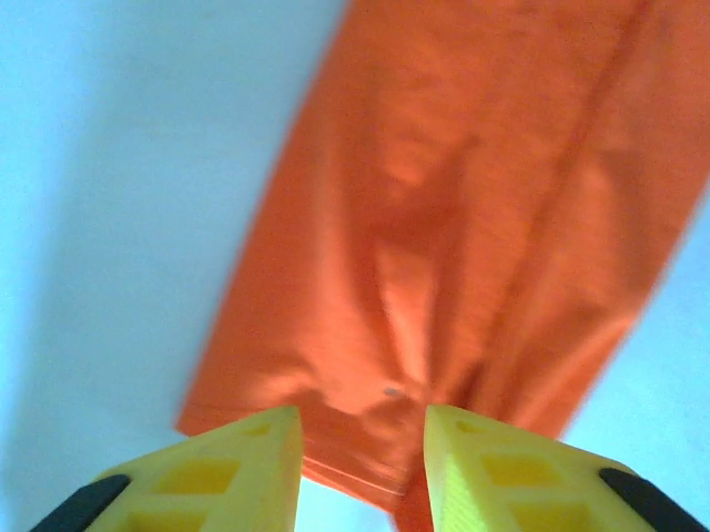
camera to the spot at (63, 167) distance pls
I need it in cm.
23.4 cm.

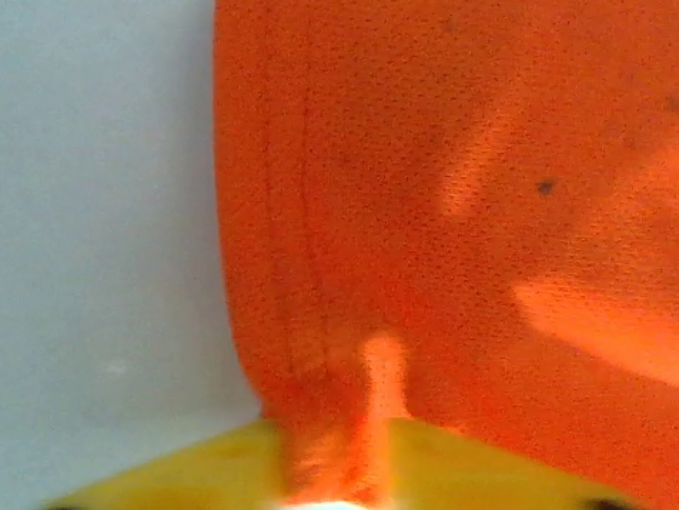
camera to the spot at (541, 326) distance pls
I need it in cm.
10.4 cm.

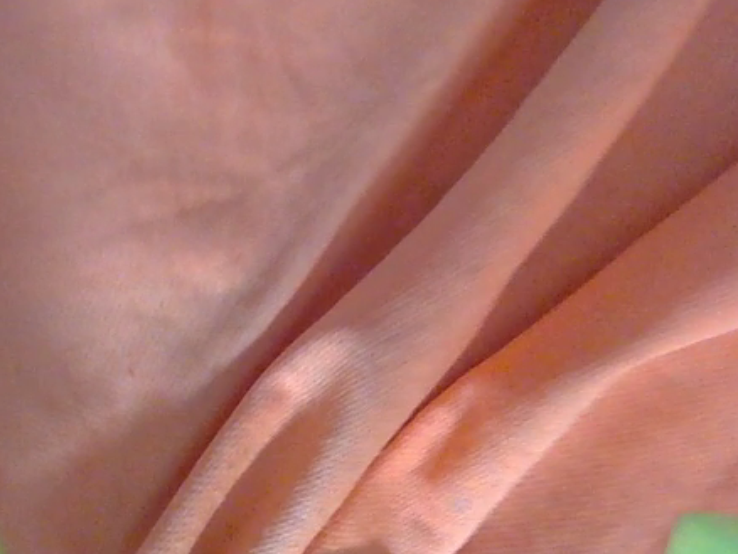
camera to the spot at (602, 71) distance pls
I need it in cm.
17.2 cm.

